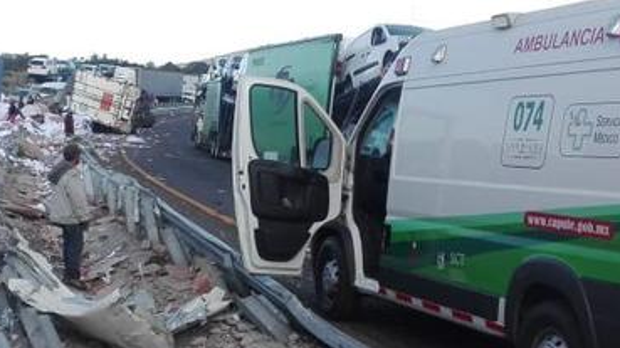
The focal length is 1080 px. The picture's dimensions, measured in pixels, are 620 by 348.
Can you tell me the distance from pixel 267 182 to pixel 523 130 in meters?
2.72

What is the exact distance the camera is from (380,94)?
925 cm

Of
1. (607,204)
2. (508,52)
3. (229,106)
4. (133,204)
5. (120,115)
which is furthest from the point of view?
(120,115)

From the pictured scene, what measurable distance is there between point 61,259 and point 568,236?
7.51m

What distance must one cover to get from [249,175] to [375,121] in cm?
120

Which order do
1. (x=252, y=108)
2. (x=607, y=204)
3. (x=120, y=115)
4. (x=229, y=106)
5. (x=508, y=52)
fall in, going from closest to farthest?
(x=607, y=204), (x=508, y=52), (x=252, y=108), (x=229, y=106), (x=120, y=115)

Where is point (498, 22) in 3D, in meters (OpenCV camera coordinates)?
(1.29, -1.04, 7.64)

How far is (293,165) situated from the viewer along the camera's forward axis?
9256mm

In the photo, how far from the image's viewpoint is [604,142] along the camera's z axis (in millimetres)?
6250

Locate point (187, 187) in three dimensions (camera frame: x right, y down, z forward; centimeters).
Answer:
(-270, 29, 2355)

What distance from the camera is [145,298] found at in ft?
26.1

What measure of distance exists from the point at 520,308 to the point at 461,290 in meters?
0.79

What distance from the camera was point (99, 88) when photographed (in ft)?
151

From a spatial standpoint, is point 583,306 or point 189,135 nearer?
point 583,306

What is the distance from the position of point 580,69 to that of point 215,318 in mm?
3190

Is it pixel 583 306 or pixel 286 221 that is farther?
pixel 286 221

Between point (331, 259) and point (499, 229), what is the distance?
272 cm

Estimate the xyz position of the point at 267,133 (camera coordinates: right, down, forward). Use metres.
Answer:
(-0.36, -0.34, 9.04)

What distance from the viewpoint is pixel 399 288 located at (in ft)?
28.2

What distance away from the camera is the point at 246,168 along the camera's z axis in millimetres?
8991

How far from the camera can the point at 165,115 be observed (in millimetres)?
69274

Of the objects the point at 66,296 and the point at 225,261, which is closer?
the point at 66,296

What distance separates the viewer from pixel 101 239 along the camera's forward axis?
46.0 feet
